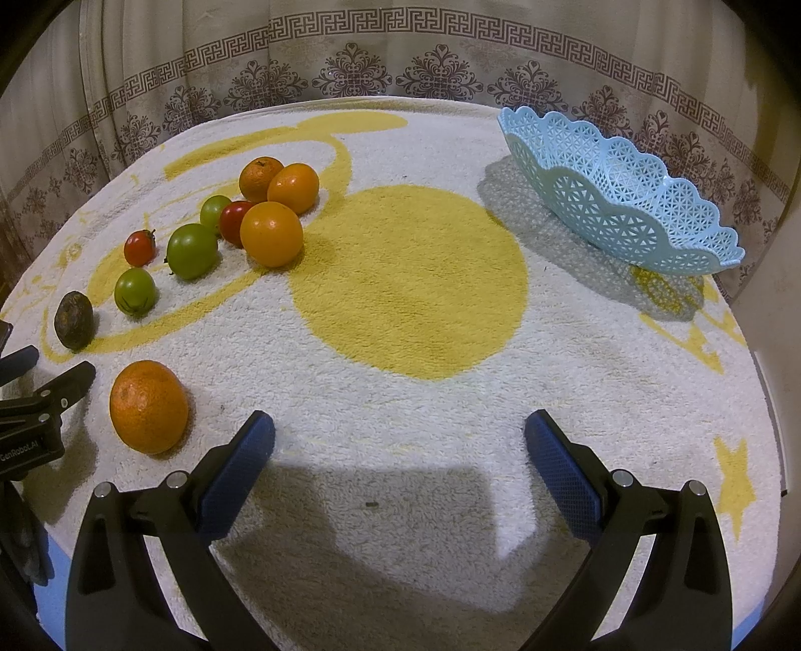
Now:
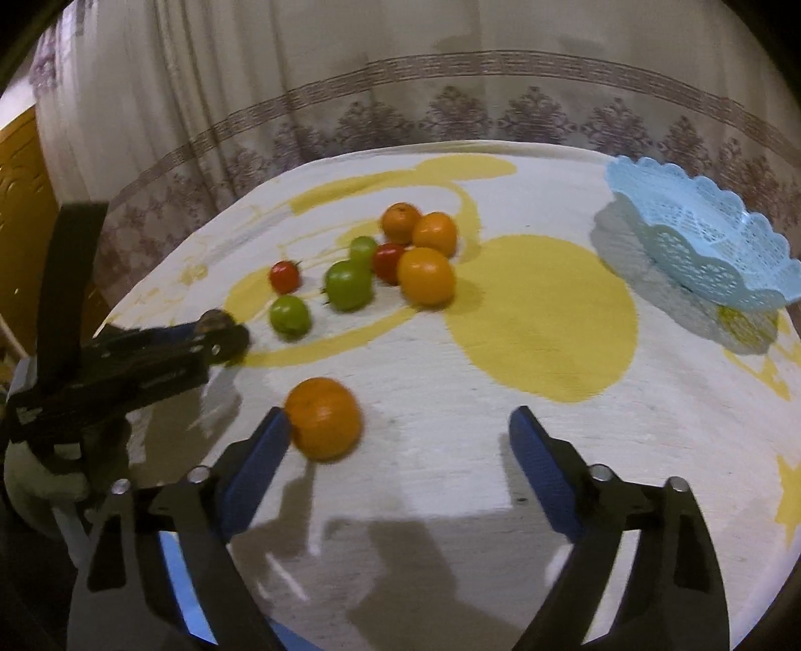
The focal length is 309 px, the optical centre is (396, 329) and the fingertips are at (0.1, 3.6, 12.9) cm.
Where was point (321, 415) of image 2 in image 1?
[140, 405]
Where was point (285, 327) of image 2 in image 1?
[128, 304]
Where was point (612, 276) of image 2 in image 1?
[500, 228]
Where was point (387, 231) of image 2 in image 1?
[244, 188]
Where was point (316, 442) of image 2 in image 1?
[140, 438]
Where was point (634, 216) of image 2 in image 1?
[528, 159]
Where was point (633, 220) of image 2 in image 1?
[527, 166]
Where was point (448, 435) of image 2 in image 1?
[279, 423]
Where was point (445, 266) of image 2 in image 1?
[293, 221]
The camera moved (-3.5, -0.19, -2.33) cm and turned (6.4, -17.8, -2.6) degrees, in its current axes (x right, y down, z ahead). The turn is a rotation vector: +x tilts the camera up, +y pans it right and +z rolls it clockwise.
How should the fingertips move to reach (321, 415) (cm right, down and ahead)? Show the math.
Match in image 1: (140, 405)
Lens distortion: too large to triangulate
Depth by eye ≈ 13.1 cm
Right of the camera ≈ -3.3 cm
Down from the camera ≈ 3.8 cm
Offset = (right, down, depth) - fingertips = (-3.3, 3.8, 13.1) - (0.1, 3.6, 12.9) = (-3.4, 0.2, 0.2) cm
Would the fingertips close on that exact spot? maybe
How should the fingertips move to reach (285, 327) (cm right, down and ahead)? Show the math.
Match in image 1: (128, 304)
Lens distortion: too large to triangulate
Depth by eye ≈ 19.7 cm
Right of the camera ≈ -7.4 cm
Down from the camera ≈ -0.1 cm
Offset = (right, down, depth) - fingertips = (-7.4, -0.1, 19.7) - (0.1, 3.6, 12.9) = (-7.5, -3.7, 6.8) cm
Would the fingertips close on that exact spot? no
